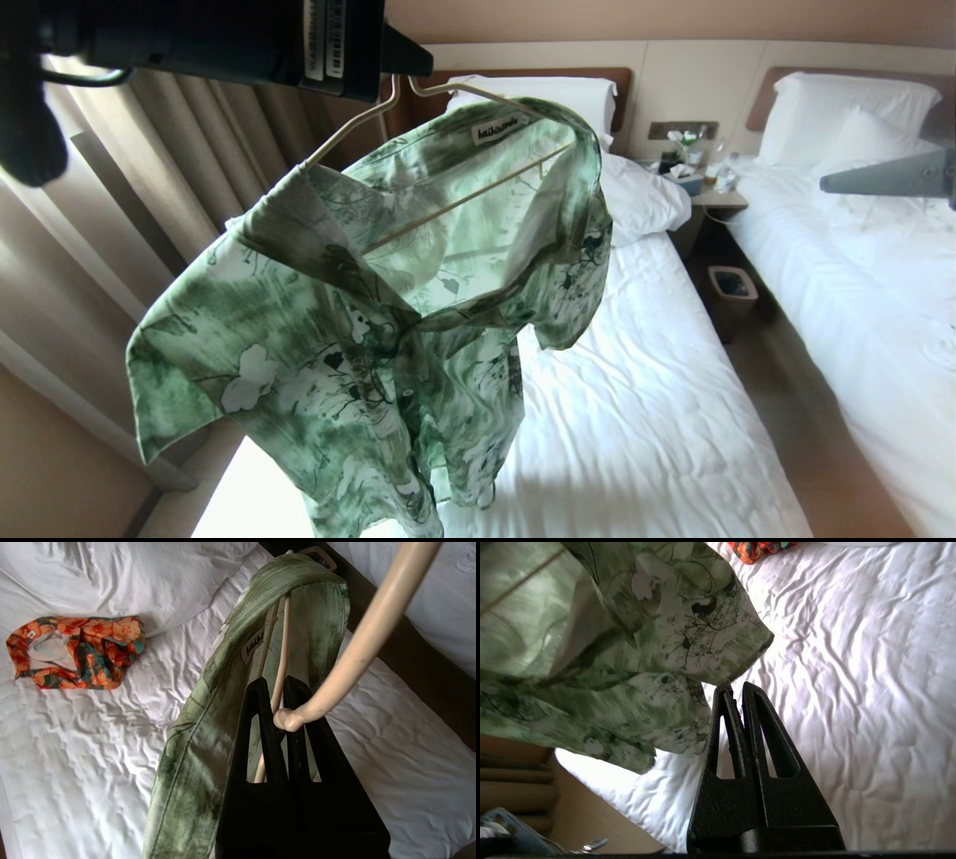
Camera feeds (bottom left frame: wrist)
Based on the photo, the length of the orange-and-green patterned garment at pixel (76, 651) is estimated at 45.0 centimetres.
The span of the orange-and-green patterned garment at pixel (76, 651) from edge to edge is 22.7 centimetres.
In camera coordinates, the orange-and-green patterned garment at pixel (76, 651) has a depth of 94.4 centimetres.
